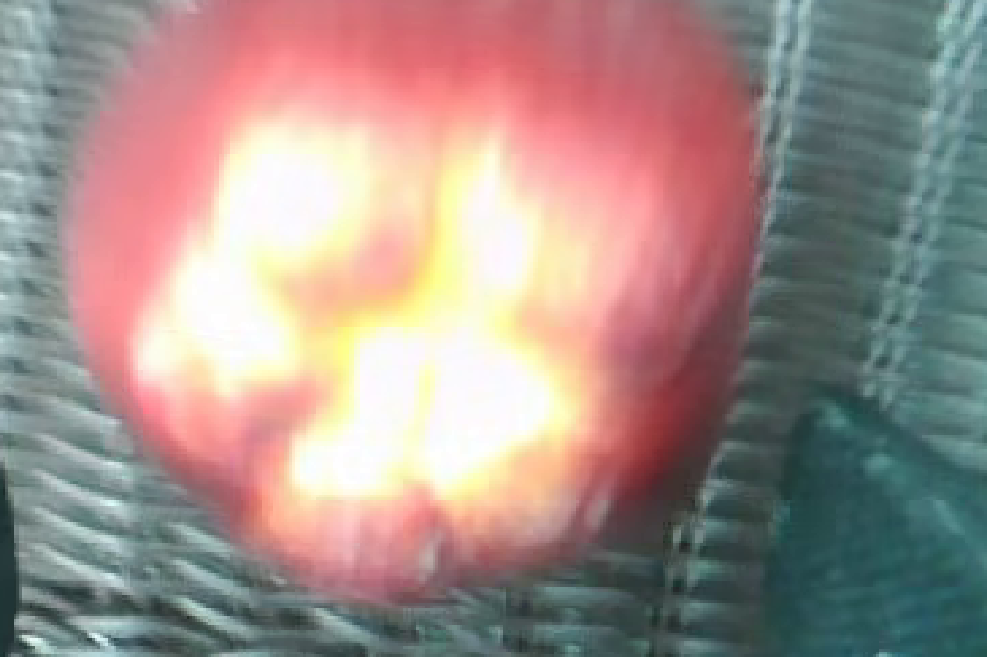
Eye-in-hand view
How far away from the fingertips is the dark red round apple in centimetres? Roughly is fine. Just the number.

3

